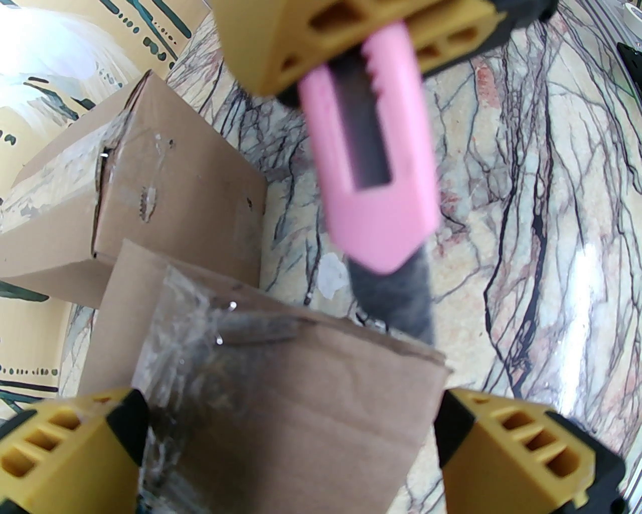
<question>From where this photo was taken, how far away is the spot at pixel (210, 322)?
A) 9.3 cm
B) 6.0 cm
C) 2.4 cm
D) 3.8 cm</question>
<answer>A</answer>
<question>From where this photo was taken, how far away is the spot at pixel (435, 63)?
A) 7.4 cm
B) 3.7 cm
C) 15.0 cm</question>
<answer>A</answer>
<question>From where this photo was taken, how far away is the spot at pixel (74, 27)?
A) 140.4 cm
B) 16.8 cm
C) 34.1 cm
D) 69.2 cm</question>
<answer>C</answer>
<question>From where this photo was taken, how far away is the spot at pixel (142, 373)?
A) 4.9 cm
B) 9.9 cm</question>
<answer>B</answer>
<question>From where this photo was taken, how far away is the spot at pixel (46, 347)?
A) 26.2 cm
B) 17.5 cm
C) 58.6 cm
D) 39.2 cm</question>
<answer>D</answer>
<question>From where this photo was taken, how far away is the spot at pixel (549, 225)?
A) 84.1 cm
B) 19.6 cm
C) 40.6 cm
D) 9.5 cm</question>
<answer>B</answer>
